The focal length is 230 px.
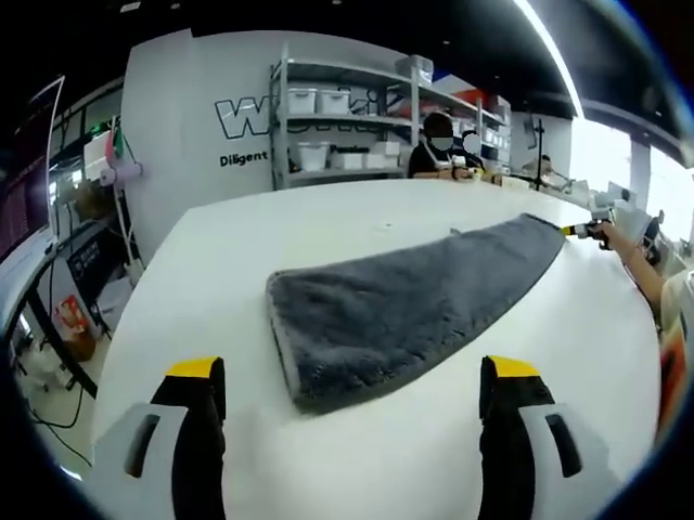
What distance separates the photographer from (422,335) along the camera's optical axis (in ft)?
0.55

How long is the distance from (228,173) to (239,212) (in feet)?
6.46

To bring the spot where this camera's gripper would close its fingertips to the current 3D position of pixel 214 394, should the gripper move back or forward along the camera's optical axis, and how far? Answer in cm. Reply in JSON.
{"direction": "back", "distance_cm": 5.5}

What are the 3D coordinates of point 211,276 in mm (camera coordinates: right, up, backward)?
(-201, -24, -287)

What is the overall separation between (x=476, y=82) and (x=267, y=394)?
18.327 feet

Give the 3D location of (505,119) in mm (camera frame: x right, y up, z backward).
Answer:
(3268, 2978, -3363)

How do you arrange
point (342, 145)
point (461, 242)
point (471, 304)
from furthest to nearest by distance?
point (342, 145) > point (461, 242) > point (471, 304)

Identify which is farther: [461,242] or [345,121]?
[345,121]

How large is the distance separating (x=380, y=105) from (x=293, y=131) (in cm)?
128.0

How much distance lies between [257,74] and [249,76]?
8.9cm

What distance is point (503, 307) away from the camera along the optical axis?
8.09 inches

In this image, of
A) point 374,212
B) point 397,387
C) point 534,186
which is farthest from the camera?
point 534,186

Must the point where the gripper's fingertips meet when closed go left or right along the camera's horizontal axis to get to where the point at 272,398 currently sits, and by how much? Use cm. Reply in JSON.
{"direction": "left", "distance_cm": 5.5}

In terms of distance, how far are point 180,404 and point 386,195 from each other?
752mm

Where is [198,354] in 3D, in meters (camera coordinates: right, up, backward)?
(-0.140, -0.087, -0.164)

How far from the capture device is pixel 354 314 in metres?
0.20

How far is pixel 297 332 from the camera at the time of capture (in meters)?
0.17

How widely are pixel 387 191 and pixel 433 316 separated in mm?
691

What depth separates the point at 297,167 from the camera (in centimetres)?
212.0

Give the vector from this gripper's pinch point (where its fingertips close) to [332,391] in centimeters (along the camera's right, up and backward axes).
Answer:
(-0.9, -3.1, -0.1)

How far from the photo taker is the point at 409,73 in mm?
2103

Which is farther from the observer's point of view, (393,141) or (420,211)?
(393,141)

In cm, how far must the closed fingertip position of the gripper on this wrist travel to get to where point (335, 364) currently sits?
2.1

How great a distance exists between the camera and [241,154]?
2083 mm

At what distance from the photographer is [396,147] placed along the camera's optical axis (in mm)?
2332

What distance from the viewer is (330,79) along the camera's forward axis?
2066 mm

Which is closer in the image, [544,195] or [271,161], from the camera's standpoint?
[544,195]
